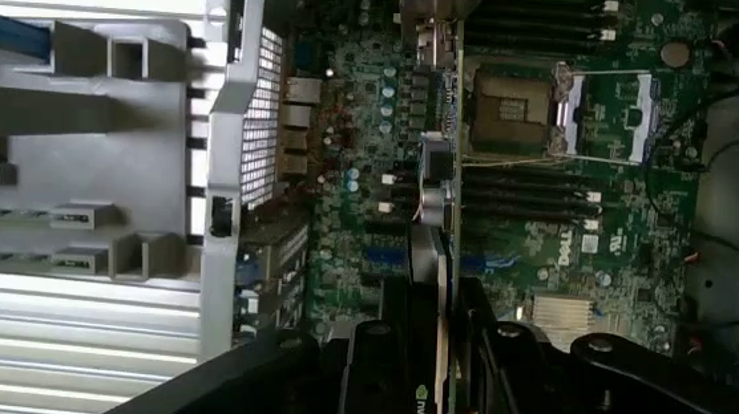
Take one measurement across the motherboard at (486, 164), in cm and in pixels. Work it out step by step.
Real size ≈ 28.5 cm
Edge pixels: (307, 155), (696, 176)
Size in the image = √((696 − 307)² + (176 − 155)²) = 390 px
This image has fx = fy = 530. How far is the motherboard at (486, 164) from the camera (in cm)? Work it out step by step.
Depth = focal length × real size / size in the image = 530 × 28.5 / 390 = 38.7 cm
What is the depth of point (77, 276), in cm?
43.2
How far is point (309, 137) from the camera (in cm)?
38.4
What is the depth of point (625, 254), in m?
0.39
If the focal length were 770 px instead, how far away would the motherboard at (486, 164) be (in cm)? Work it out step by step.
Depth = focal length × real size / size in the image = 770 × 28.5 / 390 = 56.3 cm
